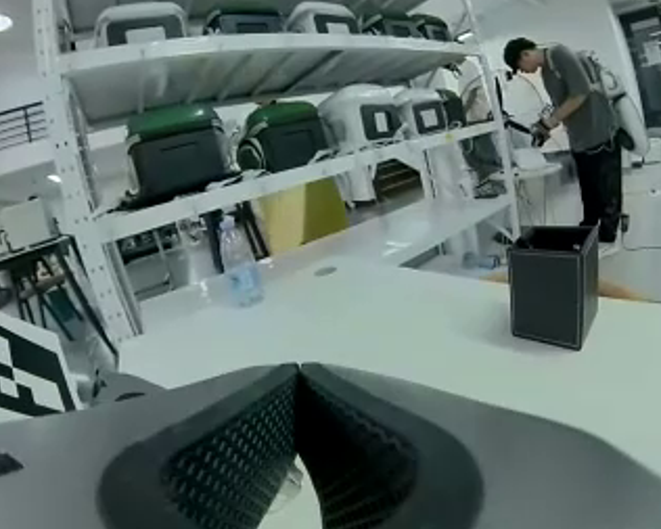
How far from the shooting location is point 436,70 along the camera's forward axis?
168.0cm

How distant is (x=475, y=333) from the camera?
410mm

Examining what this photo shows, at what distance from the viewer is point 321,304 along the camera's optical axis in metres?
0.62

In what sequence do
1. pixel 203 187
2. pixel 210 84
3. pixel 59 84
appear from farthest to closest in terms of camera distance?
pixel 210 84 > pixel 203 187 > pixel 59 84

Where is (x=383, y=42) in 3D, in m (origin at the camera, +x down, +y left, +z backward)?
(-0.822, -0.217, -1.001)

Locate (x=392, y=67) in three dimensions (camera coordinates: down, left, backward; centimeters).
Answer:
(-99.7, -33.7, -141.6)

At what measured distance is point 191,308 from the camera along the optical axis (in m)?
1.06

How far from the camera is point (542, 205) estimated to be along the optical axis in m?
2.44

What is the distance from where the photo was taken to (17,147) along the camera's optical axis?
3750 millimetres

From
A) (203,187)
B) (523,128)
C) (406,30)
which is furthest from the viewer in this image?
(523,128)

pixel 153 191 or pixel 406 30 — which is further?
pixel 406 30

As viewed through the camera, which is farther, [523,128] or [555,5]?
[555,5]

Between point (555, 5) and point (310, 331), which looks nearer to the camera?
point (310, 331)

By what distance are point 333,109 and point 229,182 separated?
551 millimetres

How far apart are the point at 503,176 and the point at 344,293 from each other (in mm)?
1802

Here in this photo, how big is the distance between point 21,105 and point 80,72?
6031 millimetres

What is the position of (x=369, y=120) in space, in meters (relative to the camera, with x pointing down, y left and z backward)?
(-0.540, -0.154, -1.109)

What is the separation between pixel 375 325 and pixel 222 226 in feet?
1.26

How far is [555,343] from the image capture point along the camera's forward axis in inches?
13.07

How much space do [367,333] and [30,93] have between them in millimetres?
6757

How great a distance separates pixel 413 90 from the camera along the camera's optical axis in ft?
4.23

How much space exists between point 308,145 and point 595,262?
91.0 cm

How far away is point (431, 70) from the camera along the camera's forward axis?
1647 millimetres
